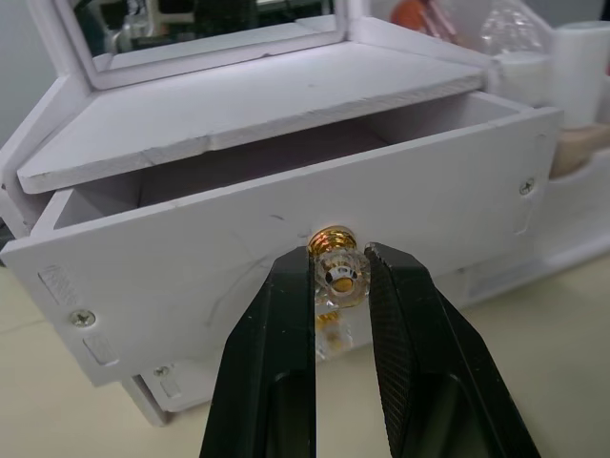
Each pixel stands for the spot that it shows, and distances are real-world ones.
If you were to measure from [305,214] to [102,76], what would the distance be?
19.0 cm

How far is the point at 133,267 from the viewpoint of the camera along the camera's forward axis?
0.291 feet

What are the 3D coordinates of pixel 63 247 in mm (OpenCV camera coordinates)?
(-54, 5, 82)

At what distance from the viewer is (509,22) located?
24.2 cm

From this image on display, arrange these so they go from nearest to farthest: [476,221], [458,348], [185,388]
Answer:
1. [458,348]
2. [476,221]
3. [185,388]

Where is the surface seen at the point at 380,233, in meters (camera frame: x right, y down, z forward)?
(0.021, 0.002, 0.106)

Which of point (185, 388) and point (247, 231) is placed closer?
point (247, 231)

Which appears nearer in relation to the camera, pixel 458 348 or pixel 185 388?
pixel 458 348

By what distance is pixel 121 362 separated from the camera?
0.100m

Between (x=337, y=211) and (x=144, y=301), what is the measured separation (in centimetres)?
5.5

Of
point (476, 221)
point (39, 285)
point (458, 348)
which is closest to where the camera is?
point (458, 348)

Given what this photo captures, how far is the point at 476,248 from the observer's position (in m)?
0.120

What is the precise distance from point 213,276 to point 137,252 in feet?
0.063

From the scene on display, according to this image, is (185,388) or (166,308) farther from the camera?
(185,388)

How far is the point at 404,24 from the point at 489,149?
199 mm

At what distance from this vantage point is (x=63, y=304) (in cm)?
8.7

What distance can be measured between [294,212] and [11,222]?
3.04 inches

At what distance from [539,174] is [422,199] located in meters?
0.041

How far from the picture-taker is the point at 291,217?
0.096 metres

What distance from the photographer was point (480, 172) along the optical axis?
10.5 cm

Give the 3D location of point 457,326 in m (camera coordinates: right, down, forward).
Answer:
(0.027, 0.018, 0.066)

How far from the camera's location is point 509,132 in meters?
0.101

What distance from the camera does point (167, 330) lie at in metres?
0.100
